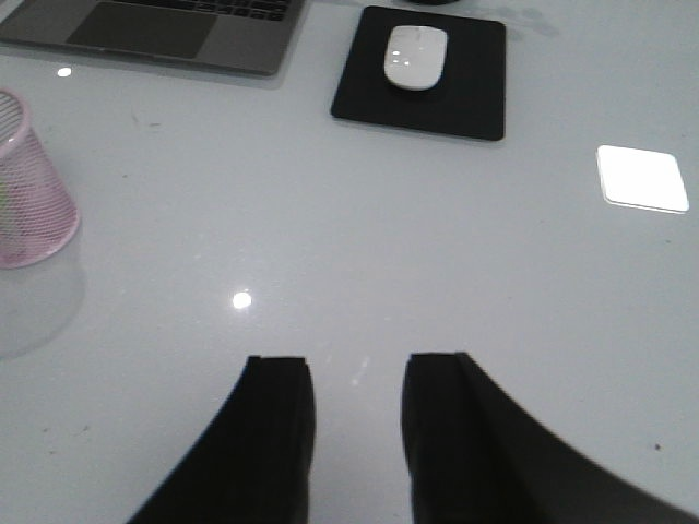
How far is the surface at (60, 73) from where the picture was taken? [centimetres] It's roughly 53.9 centimetres from the lens.
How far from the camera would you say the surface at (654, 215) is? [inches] Roughly 17.6 inches from the viewpoint.
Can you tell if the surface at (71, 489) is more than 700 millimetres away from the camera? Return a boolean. False
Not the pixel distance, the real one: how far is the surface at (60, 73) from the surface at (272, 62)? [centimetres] 20.9 centimetres
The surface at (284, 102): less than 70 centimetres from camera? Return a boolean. True
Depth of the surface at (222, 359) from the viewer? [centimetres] Estimated at 35.6 centimetres.
